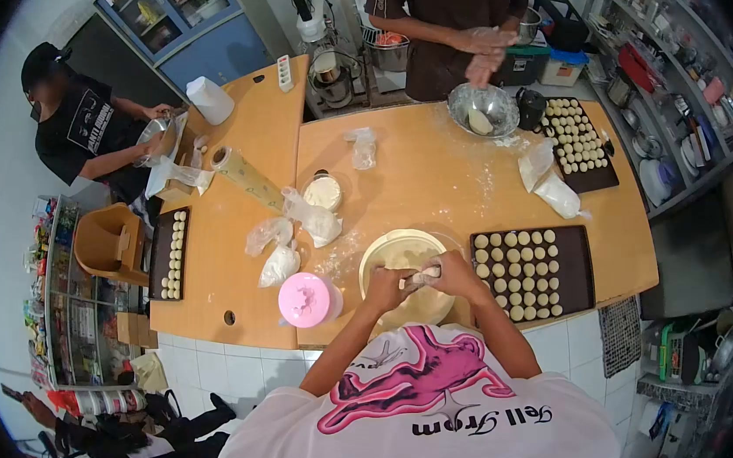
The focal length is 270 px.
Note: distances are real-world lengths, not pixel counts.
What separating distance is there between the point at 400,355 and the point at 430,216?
0.432m

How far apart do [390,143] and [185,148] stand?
0.917 meters

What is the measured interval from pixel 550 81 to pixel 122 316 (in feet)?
12.571

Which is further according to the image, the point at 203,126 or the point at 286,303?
the point at 203,126

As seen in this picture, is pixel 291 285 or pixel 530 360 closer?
pixel 530 360

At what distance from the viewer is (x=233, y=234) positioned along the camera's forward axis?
837mm

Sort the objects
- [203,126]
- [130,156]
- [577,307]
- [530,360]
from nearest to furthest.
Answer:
[530,360] < [577,307] < [130,156] < [203,126]

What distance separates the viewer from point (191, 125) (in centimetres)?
96.2

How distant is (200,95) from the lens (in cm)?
85.3

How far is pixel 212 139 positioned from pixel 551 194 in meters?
1.259

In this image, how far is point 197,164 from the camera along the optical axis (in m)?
0.916

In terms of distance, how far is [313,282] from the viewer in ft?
1.814

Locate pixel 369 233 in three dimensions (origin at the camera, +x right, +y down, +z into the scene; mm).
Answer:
(7, 13, 723)

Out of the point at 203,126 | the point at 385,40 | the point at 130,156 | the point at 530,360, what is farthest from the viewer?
the point at 385,40

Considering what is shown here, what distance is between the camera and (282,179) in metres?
0.818

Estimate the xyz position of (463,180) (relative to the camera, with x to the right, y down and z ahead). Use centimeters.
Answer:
(26.8, -13.4, 70.4)

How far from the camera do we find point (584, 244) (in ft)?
1.855

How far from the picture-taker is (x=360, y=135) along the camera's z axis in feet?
2.435

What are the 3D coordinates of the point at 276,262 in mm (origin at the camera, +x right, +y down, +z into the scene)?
(-241, 90, 691)

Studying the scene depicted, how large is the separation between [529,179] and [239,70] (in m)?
1.817

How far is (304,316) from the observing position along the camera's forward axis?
537mm

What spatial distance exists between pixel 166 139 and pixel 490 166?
43.25 inches

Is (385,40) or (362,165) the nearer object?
(362,165)
